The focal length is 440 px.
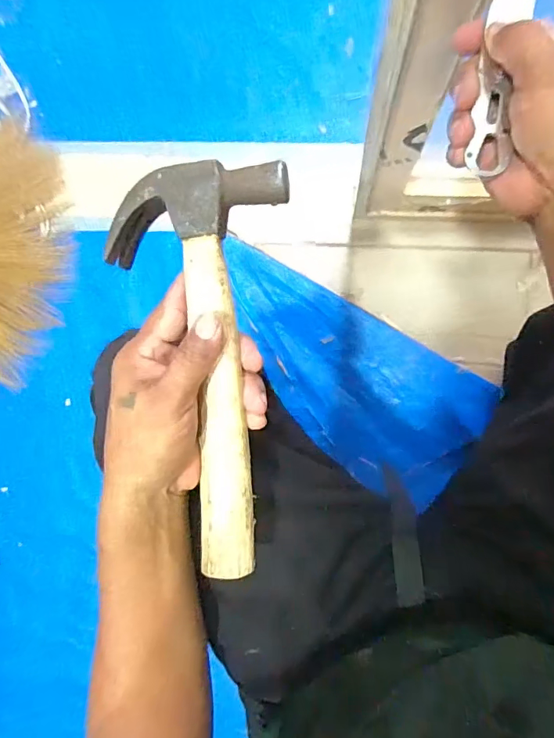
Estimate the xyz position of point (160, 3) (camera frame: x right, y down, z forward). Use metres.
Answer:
(-0.223, -0.702, 0.844)

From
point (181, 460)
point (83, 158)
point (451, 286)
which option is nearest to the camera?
point (181, 460)

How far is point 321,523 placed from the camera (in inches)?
15.45

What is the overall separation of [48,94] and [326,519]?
3.124ft

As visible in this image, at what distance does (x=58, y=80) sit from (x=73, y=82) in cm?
2.9

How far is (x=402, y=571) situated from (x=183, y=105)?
0.871 m

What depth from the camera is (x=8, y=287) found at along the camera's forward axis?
858mm

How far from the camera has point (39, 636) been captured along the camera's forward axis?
1.013m

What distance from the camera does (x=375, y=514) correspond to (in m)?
0.403

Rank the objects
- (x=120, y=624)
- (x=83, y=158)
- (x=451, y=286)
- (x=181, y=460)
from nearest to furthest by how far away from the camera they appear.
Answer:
(x=181, y=460), (x=120, y=624), (x=451, y=286), (x=83, y=158)

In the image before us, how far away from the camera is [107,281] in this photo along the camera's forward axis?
33.92 inches

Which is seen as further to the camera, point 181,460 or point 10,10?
point 10,10

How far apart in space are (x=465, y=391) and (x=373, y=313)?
0.210 meters

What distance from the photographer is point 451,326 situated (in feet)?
2.512

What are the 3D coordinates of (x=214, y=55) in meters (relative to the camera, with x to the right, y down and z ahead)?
(-0.118, -0.594, 0.832)

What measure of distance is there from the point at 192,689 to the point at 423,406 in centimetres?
58.0

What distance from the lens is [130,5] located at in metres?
0.852

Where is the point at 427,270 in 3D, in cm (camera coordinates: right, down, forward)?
(26.0, -17.1, 75.8)

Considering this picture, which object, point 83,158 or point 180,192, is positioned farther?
point 83,158

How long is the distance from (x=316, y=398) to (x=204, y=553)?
1.689ft

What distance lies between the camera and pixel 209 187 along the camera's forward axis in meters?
0.281

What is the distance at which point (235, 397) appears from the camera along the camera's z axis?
29.5 cm

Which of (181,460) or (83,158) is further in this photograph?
(83,158)
